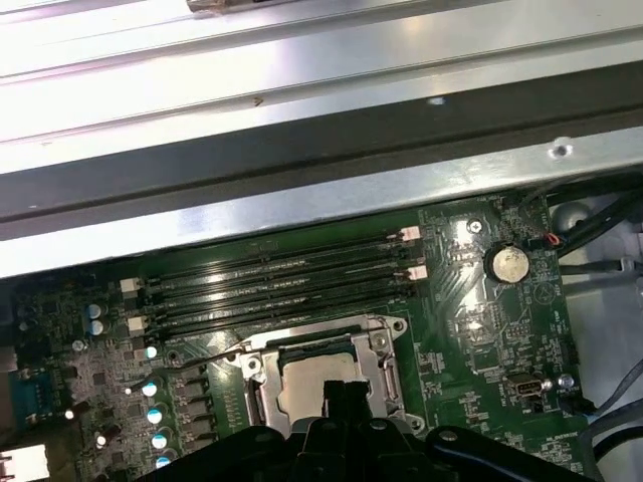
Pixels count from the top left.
distance camera to the surface at [385, 130] (cm):
7.1
the surface at [161, 216] depth estimate (cm):
7.2
the surface at [244, 344] depth (cm):
21.8
closer: the surface at [77, 207] or the surface at [551, 68]:
surface at [77, 207]
distance from camera to the surface at [314, 68] (cm):
24.8
the surface at [165, 461] distance from lens (cm):
21.6
Euclidean distance the surface at [165, 461] to the surface at [385, 130] (cm):
22.2
